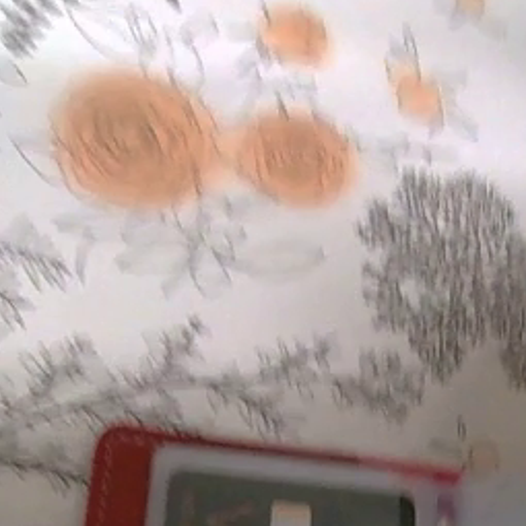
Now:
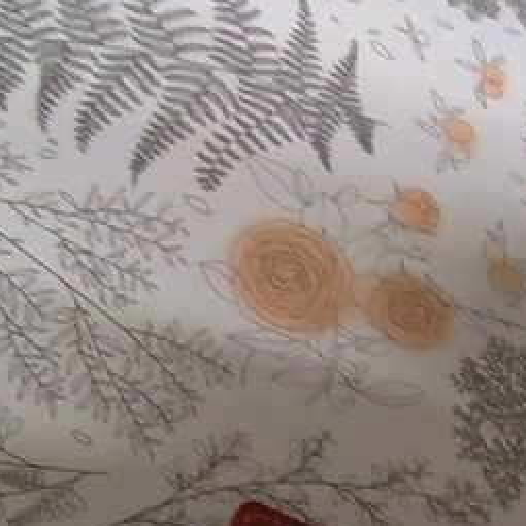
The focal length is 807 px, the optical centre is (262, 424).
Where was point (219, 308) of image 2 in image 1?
[43, 193]
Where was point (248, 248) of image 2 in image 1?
[76, 115]
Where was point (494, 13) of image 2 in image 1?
out of view
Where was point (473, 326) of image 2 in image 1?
[381, 164]
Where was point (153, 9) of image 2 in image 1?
out of view
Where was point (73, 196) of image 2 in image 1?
out of view
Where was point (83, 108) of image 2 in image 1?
out of view
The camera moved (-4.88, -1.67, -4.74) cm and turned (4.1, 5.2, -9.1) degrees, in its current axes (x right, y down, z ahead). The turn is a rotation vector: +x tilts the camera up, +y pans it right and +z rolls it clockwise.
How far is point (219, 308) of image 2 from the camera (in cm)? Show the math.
In image 1: (43, 193)
Lens distortion: small
Corrected for the turn = (43, 193) rotated by (-4.1, -5.2, 9.1) degrees = (3, 211)
Disparity in x = 3 − 219 = -216 px
Pixels from centre = 3 − 262 = -259 px
Depth = (focal length × move right − pixels from centre × move ahead) ÷ disparity = (807 × (-4.88) − (-259) × (-4.74)) ÷ (-216) = (-3938.16 − 1227.66) ÷ (-216) = -5165.82 ÷ (-216) = 23.9 cm
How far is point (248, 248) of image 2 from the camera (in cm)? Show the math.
In image 1: (76, 115)
Lens distortion: small
Corrected for the turn = (76, 115) rotated by (-4.1, -5.2, 9.1) degrees = (50, 142)
Disparity in x = 50 − 248 = -198 px
Pixels from centre = 50 − 262 = -212 px
Depth = (focal length × move right − pixels from centre × move ahead) ÷ disparity = (807 × (-4.88) − (-212) × (-4.74)) ÷ (-198) = (-3938.16 − 1004.88) ÷ (-198) = -4943.04 ÷ (-198) = 25.0 cm
